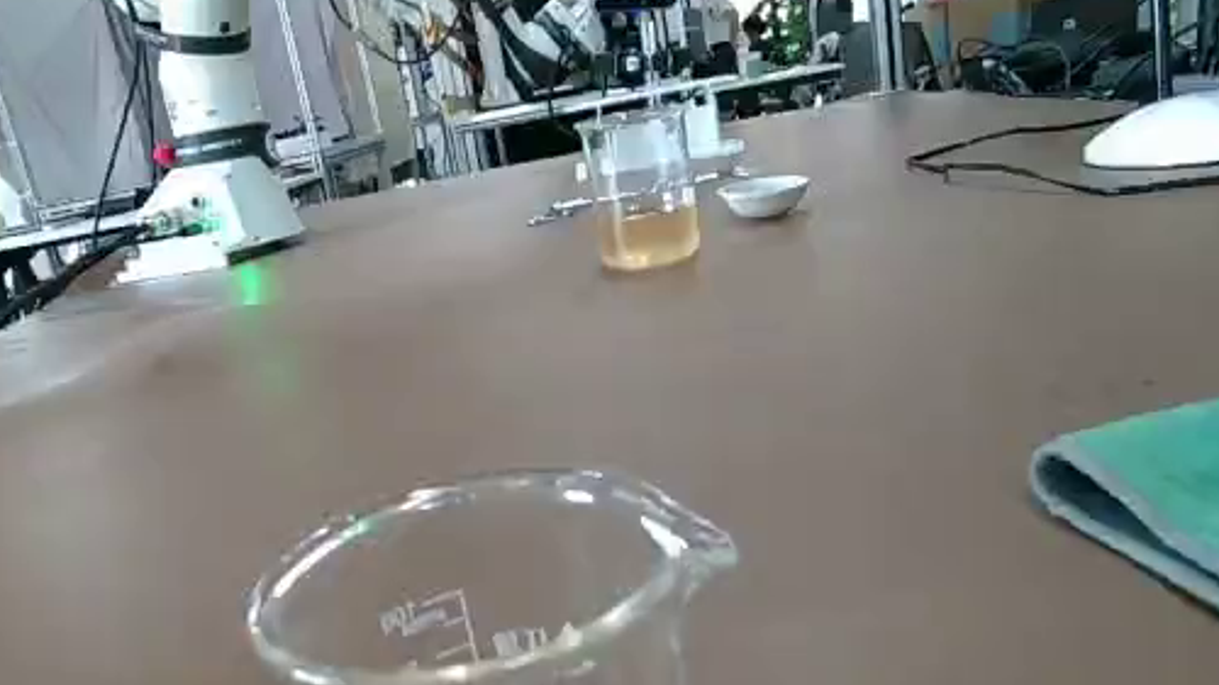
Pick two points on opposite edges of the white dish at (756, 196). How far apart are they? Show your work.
Physical size ≈ 5.8 cm
Edges: (722, 197), (800, 197)
Size in pixels = 800 - 722 = 78 px
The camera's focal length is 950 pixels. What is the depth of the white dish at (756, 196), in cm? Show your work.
Distance from the camera = focal length · physical size / size in pixels = 950 · 5.8 / 78 = 70.6 cm
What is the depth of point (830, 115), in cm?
145.4
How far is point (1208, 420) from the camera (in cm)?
24.5
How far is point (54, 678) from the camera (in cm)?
26.2
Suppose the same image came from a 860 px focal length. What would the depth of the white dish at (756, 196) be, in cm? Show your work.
Distance from the camera = focal length · physical size / size in pixels = 860 · 5.8 / 78 = 63.9 cm
